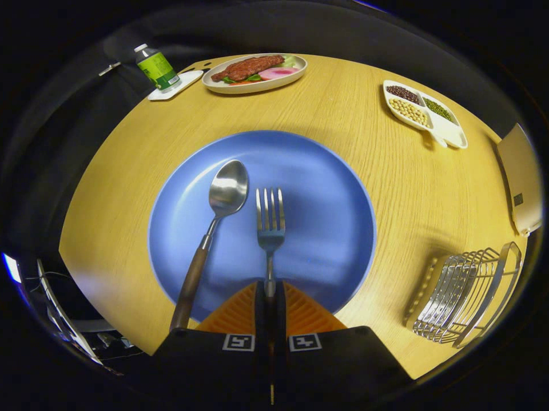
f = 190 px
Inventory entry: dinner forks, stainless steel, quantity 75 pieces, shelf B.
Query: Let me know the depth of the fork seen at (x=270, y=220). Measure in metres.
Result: around 0.160 m
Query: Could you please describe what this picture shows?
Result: A gripper is positioned over a wooden table with a fork and a spoon at a round blue plate, while a dish of food, a divided tray, a green-labelled bottle and a metal wire rack stand around it.
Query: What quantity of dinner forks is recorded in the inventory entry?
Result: 75 pieces
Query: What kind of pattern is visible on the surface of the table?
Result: Wood grain
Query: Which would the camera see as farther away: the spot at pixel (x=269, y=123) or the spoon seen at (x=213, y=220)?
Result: the spot at pixel (x=269, y=123)
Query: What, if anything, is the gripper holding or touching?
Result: A fork
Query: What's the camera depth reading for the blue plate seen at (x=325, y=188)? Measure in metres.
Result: around 0.165 m
